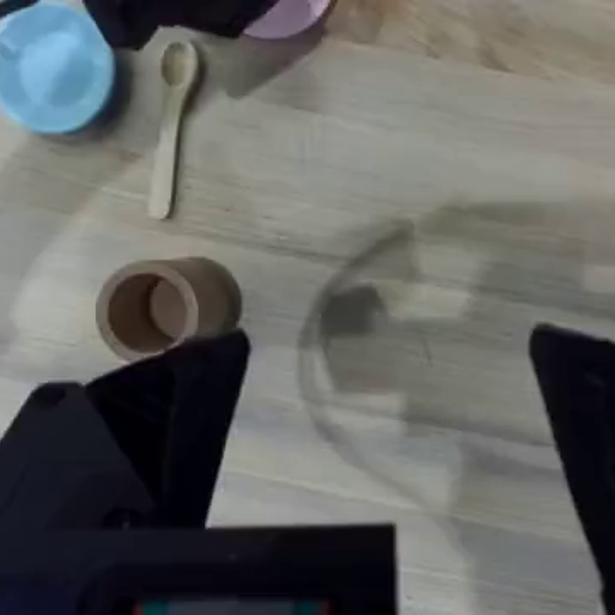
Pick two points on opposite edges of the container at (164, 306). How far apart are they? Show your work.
True size ≈ 8.3 cm
Edges: (95, 322), (234, 281)
Apparent size = √((234 − 95)² + (322 − 281)²) = 145 px
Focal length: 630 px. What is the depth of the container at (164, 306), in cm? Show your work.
Distance = focal length × true size / apparent size = 630 × 8.3 / 145 = 36.1 cm
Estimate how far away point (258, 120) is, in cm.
38.7
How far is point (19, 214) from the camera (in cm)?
39.8
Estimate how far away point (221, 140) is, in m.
0.389
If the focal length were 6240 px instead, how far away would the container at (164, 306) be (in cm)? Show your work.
Distance = focal length × true size / apparent size = 6240 × 8.3 / 145 = 357.2 cm
